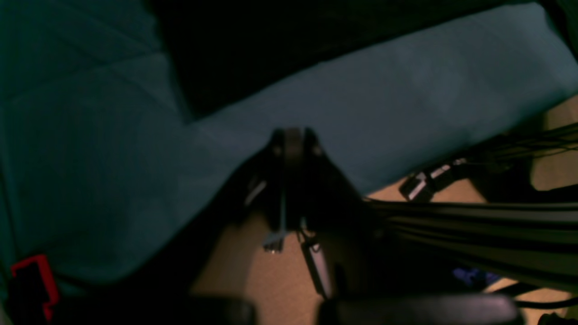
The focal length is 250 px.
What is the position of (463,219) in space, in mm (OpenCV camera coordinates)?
(192, 61, 277)

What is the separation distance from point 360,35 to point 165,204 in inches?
9.09

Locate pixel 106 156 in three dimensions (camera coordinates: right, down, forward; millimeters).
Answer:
(-147, -7, 191)

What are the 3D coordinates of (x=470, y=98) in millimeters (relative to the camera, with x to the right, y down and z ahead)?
(180, -68, 248)

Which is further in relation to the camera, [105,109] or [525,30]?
[525,30]

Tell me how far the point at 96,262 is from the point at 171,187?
0.075 m

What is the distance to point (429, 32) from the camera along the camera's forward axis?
251mm

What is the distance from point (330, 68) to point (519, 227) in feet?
0.748

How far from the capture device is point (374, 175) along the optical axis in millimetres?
223

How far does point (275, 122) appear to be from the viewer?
21.5cm

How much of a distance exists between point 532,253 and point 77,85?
1.358 feet

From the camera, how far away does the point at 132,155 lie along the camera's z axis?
19.4 centimetres

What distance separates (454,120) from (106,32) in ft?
1.069

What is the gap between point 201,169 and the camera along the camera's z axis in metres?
0.200

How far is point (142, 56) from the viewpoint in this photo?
205 millimetres

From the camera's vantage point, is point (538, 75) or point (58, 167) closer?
point (58, 167)

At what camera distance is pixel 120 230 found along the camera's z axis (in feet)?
0.608

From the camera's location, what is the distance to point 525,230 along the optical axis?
21.7cm

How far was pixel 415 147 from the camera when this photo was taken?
23.2 centimetres

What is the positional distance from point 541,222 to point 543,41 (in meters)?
0.211
